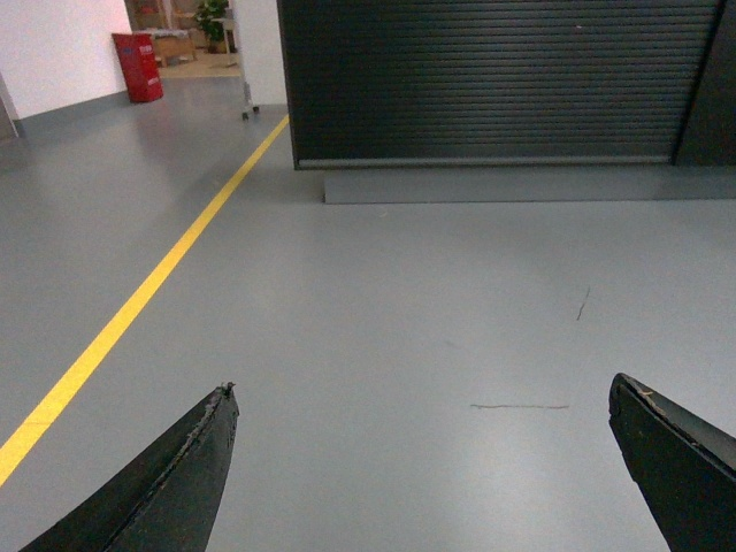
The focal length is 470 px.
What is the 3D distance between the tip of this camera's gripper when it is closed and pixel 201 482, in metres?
0.047

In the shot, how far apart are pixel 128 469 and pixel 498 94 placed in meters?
1.583

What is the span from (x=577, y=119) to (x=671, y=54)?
0.311 metres

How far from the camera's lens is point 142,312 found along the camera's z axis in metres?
1.102

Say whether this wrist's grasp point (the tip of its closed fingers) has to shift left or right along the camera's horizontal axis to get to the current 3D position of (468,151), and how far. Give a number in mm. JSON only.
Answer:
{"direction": "right", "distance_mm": 285}

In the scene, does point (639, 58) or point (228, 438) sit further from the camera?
point (639, 58)

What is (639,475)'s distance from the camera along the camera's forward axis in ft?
0.294

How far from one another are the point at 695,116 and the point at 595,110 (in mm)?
323

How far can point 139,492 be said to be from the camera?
2.71 inches

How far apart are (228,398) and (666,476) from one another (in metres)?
0.085

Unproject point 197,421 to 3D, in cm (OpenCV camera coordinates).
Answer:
(-3.4, 2.5, 8.4)

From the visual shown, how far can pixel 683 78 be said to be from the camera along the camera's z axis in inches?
56.72

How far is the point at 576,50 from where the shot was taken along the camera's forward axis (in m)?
1.401

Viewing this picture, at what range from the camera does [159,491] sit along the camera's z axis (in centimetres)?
7.1

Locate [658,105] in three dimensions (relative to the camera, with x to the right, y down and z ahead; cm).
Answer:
(89.2, -57.8, 147.7)

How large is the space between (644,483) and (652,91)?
5.644 feet

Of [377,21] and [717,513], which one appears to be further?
[377,21]

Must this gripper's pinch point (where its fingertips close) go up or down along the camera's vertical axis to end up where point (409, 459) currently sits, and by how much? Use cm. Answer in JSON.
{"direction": "down", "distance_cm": 26.2}

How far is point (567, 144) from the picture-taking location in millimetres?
1539

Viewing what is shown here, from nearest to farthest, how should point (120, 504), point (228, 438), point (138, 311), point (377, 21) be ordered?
point (120, 504)
point (228, 438)
point (138, 311)
point (377, 21)

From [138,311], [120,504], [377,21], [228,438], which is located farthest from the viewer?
[377,21]

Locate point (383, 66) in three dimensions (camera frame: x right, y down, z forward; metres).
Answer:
(0.007, -0.677, 1.424)

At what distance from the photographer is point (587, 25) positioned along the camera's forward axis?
1.370 m

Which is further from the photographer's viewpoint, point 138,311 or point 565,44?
point 565,44

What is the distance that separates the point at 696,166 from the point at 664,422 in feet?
6.076

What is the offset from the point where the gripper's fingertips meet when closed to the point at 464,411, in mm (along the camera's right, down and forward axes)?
(141, 206, 731)

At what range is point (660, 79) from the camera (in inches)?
56.81
